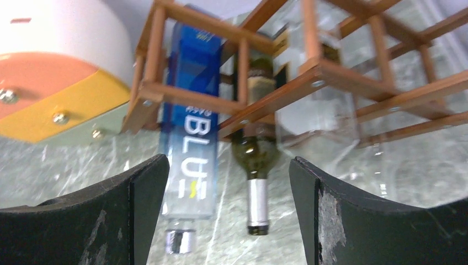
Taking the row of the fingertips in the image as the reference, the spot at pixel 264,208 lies below it.
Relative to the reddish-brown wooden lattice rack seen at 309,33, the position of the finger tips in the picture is lower.
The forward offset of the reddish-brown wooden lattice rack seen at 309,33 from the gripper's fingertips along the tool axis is 11.6 cm.
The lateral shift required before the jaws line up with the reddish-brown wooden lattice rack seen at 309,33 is 6.7 cm right.
